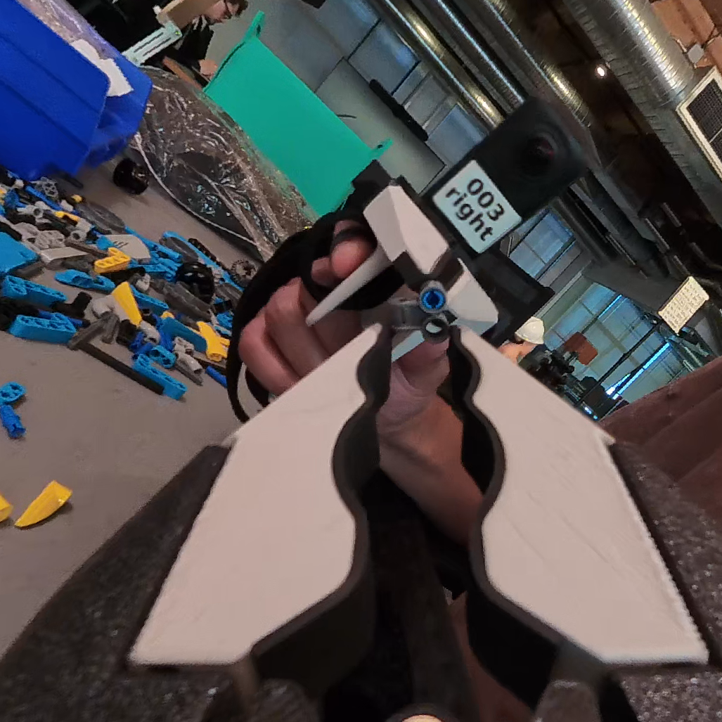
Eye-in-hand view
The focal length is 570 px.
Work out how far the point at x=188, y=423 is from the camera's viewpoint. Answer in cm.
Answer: 33.7 cm, roughly.
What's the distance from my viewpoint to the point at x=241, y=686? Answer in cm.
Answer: 6.3 cm, roughly.
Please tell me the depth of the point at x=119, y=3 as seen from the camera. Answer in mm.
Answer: Approximately 2830 mm.
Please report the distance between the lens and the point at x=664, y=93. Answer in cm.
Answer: About 346.9 cm from the camera.
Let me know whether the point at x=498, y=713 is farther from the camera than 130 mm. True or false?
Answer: True.
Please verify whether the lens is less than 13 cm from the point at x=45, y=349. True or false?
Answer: False.
